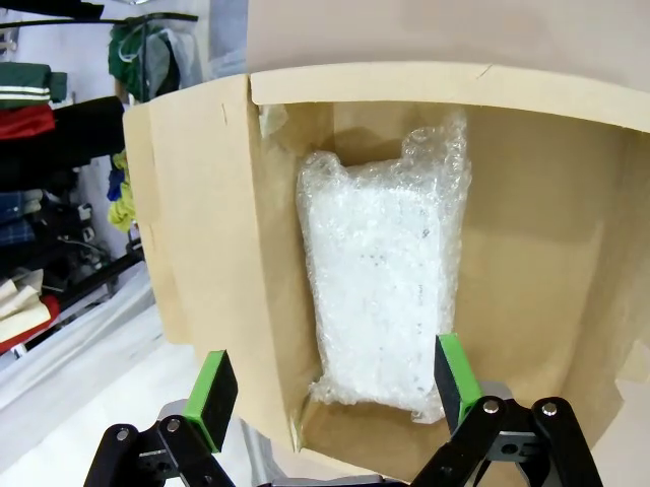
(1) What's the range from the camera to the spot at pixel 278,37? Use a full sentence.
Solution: From the viewpoint of this photo, the spot at pixel 278,37 is 214 mm away.
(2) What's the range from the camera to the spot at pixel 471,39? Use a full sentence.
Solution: From the viewpoint of this photo, the spot at pixel 471,39 is 169 mm away.
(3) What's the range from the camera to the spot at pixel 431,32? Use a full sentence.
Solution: From the viewpoint of this photo, the spot at pixel 431,32 is 176 mm away.
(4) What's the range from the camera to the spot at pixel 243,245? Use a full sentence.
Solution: From the viewpoint of this photo, the spot at pixel 243,245 is 182 mm away.
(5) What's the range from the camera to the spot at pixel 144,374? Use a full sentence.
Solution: From the viewpoint of this photo, the spot at pixel 144,374 is 1238 mm away.
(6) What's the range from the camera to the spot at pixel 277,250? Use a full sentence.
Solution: From the viewpoint of this photo, the spot at pixel 277,250 is 188 mm away.
